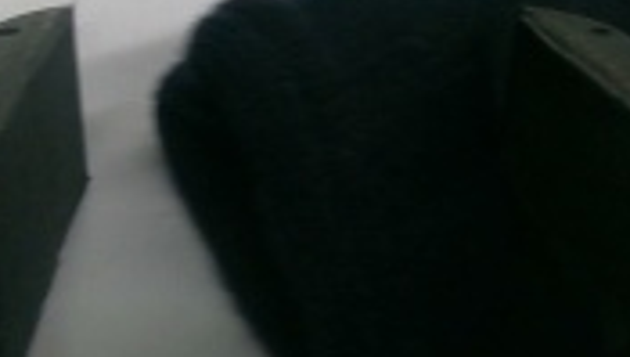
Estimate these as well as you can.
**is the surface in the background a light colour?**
yes, the background surface is pale, whitish grey.

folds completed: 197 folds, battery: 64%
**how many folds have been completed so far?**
197 folds have been completed.

**How distant is point (606, 196) from the garment at (358, 135), in inches? Number only.**
1.1

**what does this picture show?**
a blurry close-up of a dark, soft-looking fabric item between two dark gripper fingers, against a pale surface.

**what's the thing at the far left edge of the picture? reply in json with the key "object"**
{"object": "gripper finger"}

